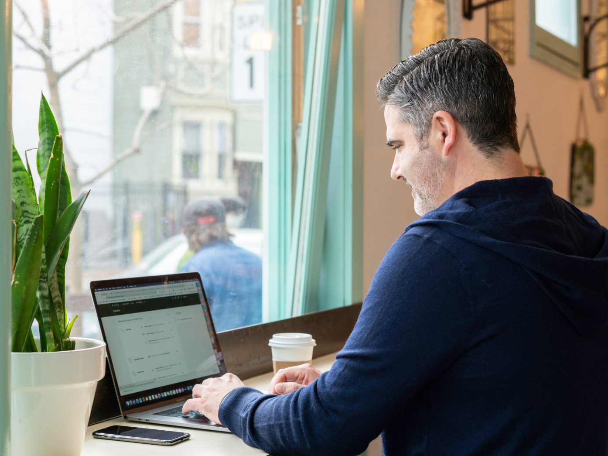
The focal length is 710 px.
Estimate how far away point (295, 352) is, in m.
1.535
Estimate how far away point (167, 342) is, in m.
1.401
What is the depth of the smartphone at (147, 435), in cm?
118.3
